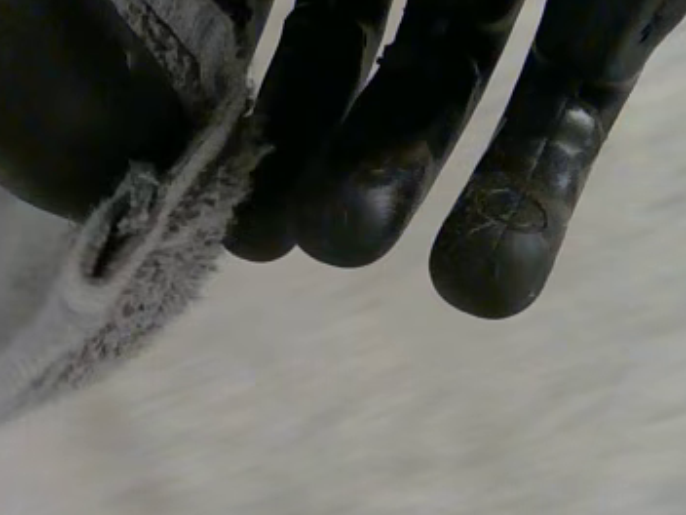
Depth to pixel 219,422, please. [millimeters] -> Pixel 219,422 sits about 556 millimeters away.
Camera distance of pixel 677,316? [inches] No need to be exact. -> That's 23 inches.
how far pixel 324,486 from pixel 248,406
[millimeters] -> Just about 81 millimeters.
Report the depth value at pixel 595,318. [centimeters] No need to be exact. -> Roughly 57 centimeters from the viewpoint.
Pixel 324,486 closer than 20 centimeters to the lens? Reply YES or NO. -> NO
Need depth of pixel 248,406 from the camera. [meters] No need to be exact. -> Approximately 0.56 meters.
